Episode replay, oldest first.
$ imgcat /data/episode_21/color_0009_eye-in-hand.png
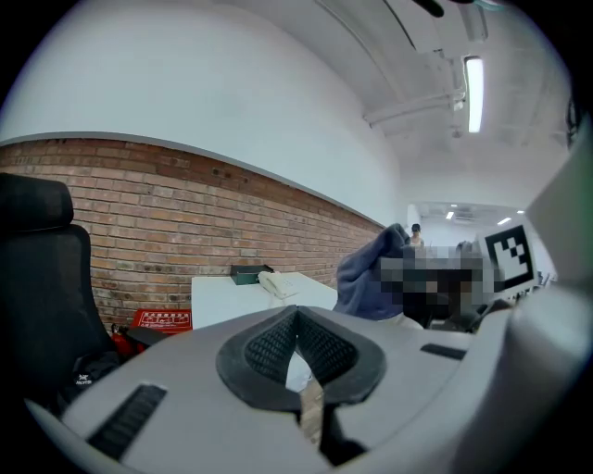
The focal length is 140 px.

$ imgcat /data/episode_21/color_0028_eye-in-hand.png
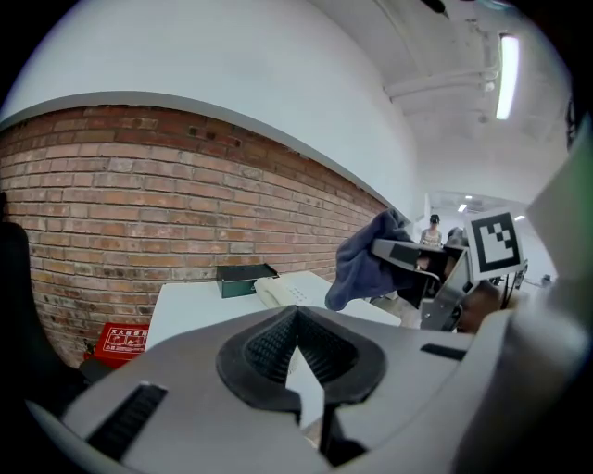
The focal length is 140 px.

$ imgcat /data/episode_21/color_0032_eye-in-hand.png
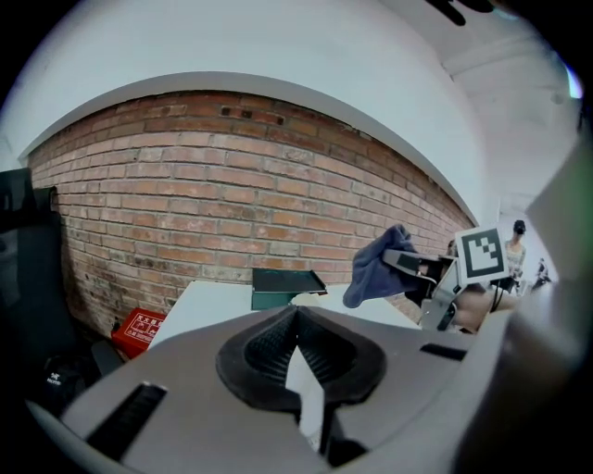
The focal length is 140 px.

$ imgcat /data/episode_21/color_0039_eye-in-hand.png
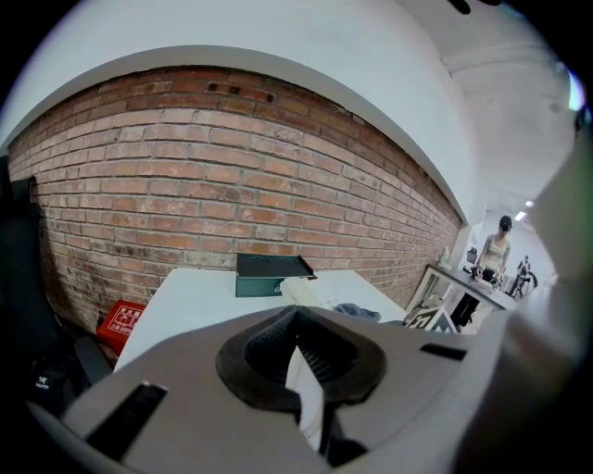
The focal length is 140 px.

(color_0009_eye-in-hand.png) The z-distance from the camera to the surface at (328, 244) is 1.43 metres.
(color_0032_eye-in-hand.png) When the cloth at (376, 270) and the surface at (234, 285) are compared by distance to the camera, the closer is the cloth at (376, 270).
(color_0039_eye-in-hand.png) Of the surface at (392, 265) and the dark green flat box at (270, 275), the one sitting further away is the surface at (392, 265).
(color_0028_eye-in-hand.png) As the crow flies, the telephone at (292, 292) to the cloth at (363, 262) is 0.39 metres.
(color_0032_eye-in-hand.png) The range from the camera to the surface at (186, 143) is 0.35 metres.
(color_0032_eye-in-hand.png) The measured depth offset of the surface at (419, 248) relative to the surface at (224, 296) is 0.35 metres.
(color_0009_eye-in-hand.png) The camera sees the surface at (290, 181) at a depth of 0.93 metres.
